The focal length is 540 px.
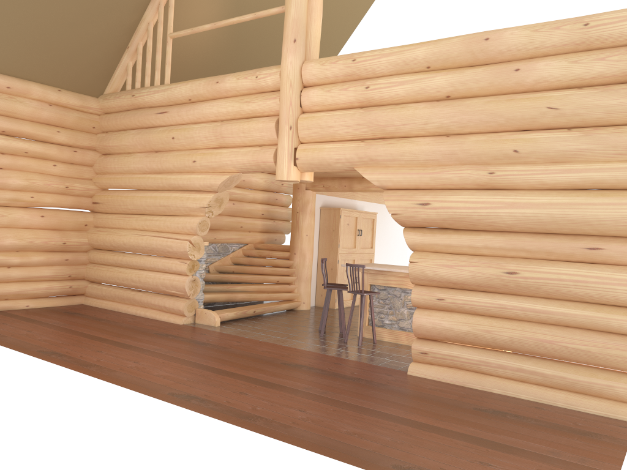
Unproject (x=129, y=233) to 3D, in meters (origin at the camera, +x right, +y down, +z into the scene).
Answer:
(-3.65, -0.03, 10.76)

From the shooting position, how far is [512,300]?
6.54 metres

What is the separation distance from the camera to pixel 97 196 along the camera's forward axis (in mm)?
11511

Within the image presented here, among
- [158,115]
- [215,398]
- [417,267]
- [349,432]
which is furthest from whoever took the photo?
[158,115]

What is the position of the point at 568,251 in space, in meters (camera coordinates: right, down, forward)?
(2.94, 0.19, 6.26)

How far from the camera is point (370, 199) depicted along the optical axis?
50.0ft

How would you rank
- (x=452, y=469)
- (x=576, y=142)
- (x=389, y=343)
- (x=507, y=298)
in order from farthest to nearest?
1. (x=389, y=343)
2. (x=507, y=298)
3. (x=576, y=142)
4. (x=452, y=469)

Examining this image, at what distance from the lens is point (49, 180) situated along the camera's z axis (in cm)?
1076

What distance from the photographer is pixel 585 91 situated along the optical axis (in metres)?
6.18

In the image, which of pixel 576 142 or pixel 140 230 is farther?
pixel 140 230

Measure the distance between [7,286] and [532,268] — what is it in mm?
9228

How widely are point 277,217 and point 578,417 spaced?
9133 mm

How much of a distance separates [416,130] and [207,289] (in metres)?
5.80

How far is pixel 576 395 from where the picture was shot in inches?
240

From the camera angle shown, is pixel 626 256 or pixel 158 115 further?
pixel 158 115

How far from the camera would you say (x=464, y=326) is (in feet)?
22.4

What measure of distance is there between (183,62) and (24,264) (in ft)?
18.1

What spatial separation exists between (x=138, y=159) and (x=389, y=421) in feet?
24.8

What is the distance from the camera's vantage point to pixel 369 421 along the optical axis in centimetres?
529

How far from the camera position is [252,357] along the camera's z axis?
765 centimetres

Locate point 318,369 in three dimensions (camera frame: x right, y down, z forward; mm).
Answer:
(61, 1777, 7178)

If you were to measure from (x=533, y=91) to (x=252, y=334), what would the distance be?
5.73 metres

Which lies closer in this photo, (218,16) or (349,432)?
(349,432)
